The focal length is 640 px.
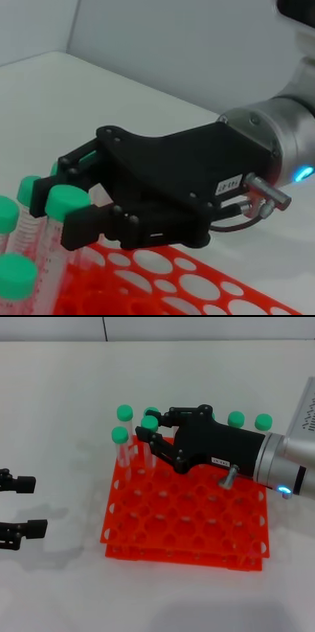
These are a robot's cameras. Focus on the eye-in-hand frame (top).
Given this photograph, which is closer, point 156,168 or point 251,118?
point 156,168

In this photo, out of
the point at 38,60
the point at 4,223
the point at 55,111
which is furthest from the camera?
the point at 38,60

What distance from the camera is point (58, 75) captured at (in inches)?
34.45

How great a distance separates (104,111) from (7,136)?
0.611 ft

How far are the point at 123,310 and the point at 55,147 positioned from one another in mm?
319

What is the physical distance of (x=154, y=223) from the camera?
315 mm

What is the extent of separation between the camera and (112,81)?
93.4cm

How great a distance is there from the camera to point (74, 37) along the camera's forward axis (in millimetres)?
992

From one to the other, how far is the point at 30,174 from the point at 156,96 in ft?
1.231

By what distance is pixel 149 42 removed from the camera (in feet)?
3.162

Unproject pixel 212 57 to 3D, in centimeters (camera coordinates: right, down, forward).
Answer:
(7.9, -14.7, 94.6)

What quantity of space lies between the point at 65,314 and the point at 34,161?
0.930 ft

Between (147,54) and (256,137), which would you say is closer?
(256,137)

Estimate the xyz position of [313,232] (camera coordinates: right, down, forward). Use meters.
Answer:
(0.161, 0.079, 0.685)

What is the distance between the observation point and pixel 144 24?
3.139 feet

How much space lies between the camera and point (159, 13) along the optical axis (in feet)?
3.106

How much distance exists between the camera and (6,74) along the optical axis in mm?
812

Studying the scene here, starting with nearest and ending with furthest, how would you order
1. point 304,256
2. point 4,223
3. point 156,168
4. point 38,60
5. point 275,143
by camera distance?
point 4,223 < point 156,168 < point 275,143 < point 304,256 < point 38,60

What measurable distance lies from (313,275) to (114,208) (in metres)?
0.342

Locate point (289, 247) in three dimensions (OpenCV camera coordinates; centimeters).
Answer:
(12.7, 8.8, 63.6)

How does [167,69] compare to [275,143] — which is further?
[167,69]

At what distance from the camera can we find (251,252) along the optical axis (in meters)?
0.601

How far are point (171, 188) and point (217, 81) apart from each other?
64.3 centimetres
